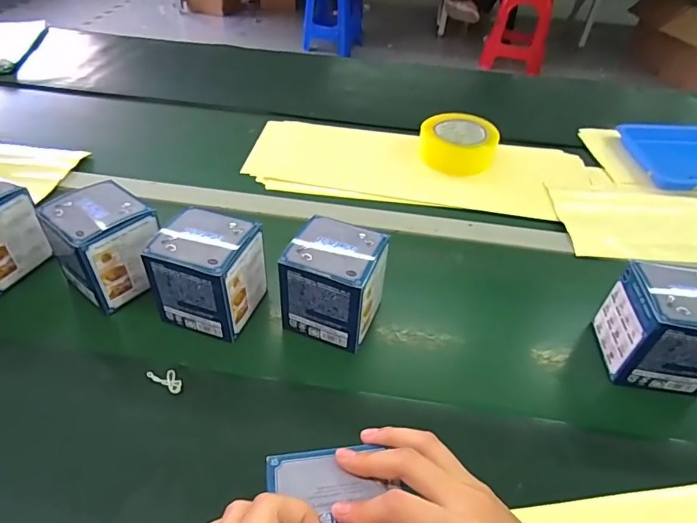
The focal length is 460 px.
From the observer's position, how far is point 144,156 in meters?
0.704

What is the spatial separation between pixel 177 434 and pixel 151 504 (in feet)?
0.174

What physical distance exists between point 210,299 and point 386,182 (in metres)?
0.385

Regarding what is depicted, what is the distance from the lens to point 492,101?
138.7 centimetres

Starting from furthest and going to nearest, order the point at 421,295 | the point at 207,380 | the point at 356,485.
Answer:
1. the point at 421,295
2. the point at 207,380
3. the point at 356,485

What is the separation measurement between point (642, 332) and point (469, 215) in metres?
0.285

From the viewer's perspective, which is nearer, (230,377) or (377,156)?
(230,377)

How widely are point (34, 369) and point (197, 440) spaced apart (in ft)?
0.579

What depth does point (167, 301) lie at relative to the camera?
43.7cm

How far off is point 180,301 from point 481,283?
1.228ft

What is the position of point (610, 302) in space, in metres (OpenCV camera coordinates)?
(0.264, 0.041, 0.460)

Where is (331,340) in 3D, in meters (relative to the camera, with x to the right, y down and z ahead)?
(-0.016, 0.078, 0.447)

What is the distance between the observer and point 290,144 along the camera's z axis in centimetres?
73.3

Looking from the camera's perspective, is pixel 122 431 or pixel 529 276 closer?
pixel 122 431

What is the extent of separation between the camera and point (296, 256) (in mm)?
411

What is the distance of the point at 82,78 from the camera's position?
890 mm

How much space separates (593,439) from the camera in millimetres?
409

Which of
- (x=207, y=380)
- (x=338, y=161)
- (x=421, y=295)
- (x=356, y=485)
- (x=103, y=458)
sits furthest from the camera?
(x=338, y=161)

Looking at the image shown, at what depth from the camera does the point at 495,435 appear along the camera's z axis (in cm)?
38.3

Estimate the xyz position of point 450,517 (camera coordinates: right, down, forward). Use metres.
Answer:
(0.050, 0.126, 0.225)

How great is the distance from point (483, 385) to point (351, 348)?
10.62 inches

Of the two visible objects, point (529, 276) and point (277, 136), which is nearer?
point (529, 276)

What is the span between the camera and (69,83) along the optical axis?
0.881 metres
